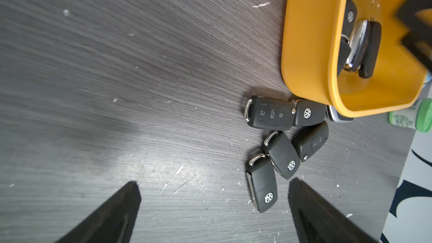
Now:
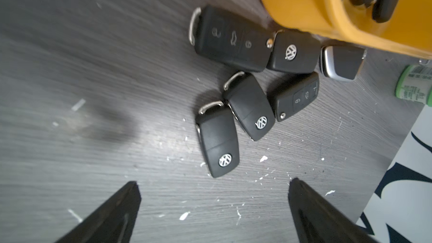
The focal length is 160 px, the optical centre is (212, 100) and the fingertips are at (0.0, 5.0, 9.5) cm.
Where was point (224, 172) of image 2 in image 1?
[268, 207]
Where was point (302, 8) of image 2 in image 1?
[313, 92]
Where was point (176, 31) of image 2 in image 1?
[235, 112]
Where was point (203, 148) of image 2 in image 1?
[253, 190]
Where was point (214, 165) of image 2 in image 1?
[261, 202]
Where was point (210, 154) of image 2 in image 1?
[259, 194]
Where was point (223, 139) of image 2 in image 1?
[266, 182]
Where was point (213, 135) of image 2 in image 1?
[261, 180]
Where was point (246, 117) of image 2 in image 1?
[281, 163]
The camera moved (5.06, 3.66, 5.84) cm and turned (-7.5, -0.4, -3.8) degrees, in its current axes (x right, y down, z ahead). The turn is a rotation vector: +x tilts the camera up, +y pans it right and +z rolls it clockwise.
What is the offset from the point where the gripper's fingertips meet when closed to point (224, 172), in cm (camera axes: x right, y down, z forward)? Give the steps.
Match in image 1: (268, 207)
Lens distortion: small
Corrected for the turn = (268, 207) rotated by (7.5, 0.4, 3.8) degrees = (259, 182)
Disparity in x = 259 - 224 = 35 px
Pixels from centre = 259 - 212 = 47 px
Depth = (focal length · move right - pixels from centre · move ahead) / disparity = (160 · 5.06 - 47 · 5.84) / 35 = (809.6 - 274.48) / 35 = 535.12 / 35 = 15.3 cm
Right of the camera ≈ 1.2 cm
Down from the camera ≈ 6.4 cm
Offset = (right, down, depth) - fingertips = (1.2, 6.4, 15.3) - (0.0, 5.0, 9.5) = (1.2, 1.4, 5.8) cm
Between the fingers? no
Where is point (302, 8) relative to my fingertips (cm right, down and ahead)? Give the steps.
Match in image 1: (313, 92)
Lens distortion: small
Corrected for the turn = (313, 92) rotated by (7.5, 0.4, 3.8) degrees = (317, 78)
Disparity in y = 78 - 8 = 70 px
Pixels from centre = 78 - 100 = -22 px
Depth = (focal length · move down - pixels from centre · move ahead) / disparity = (160 · 3.66 - (-22) · 5.84) / 70 = (585.6 - (-128.48)) / 70 = 714.08 / 70 = 10.2 cm
Right of the camera ≈ 5.8 cm
Down from the camera ≈ -5.5 cm
Offset = (right, down, depth) - fingertips = (5.8, -5.5, 10.2) - (0.0, 5.0, 9.5) = (5.8, -10.5, 0.7) cm
Between the fingers? no
